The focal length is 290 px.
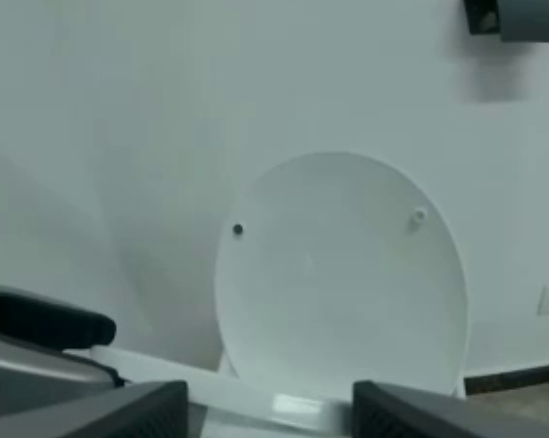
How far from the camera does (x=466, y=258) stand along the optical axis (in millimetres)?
636

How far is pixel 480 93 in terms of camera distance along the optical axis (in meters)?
0.523

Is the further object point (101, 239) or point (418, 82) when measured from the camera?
point (101, 239)

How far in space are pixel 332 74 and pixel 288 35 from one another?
126mm

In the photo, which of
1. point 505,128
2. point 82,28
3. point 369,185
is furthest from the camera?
point 82,28

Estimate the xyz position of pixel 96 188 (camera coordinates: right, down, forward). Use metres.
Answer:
(-0.538, -0.097, 0.805)

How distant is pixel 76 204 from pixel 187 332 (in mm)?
532

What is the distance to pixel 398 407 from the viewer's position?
67 millimetres

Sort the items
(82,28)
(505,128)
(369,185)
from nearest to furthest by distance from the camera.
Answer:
(369,185) → (505,128) → (82,28)

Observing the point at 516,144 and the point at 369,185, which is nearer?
the point at 369,185

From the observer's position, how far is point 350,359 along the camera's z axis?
395 mm

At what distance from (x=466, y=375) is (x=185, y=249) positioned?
3.045ft

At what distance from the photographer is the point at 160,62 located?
643 mm

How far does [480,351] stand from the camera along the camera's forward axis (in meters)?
0.701

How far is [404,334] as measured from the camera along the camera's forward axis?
0.357 m

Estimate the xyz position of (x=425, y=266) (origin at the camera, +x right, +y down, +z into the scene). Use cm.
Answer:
(18.6, 5.7, 33.6)

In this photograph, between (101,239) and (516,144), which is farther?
(101,239)

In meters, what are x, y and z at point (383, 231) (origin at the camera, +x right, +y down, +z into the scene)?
(0.137, 0.015, 0.358)

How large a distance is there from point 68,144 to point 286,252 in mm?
714

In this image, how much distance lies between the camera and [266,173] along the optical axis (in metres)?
0.404

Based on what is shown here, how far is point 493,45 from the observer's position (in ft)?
1.581

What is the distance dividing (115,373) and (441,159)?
2.202 feet

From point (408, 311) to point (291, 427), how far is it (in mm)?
311
